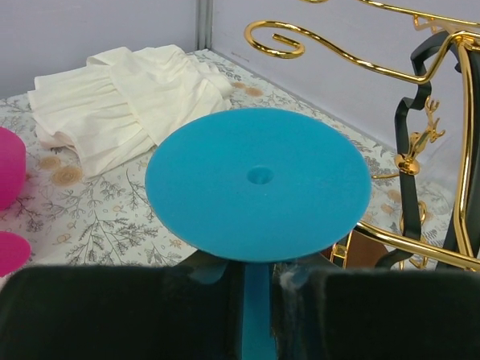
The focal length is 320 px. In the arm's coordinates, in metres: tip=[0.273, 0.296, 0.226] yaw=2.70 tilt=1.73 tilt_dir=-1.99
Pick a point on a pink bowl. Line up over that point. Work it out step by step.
Pink bowl: pixel (13, 168)
Where the gripper would land: (258, 211)
Error right in the picture ≈ -0.259 m
Error up in the picture ≈ 0.164 m
Picture right, in the arm's axes = (cos(yaw), sin(yaw)) = (cos(2.70), sin(2.70)) = (-0.904, 0.427)
Picture up, in the arm's axes = (-sin(yaw), cos(yaw)) = (-0.427, -0.904)
Move = error right * picture right + error up * picture up = -0.259 * (-0.904, 0.427) + 0.164 * (-0.427, -0.904) = (0.164, -0.259) m
New position = tip + move = (0.273, 0.296) + (0.164, -0.259) = (0.437, 0.037) m
Length of the move = sqrt(0.164^2 + (-0.259)^2) = 0.307 m
Lined up to begin with (within 0.02 m)? 0.307 >= 0.02, so no
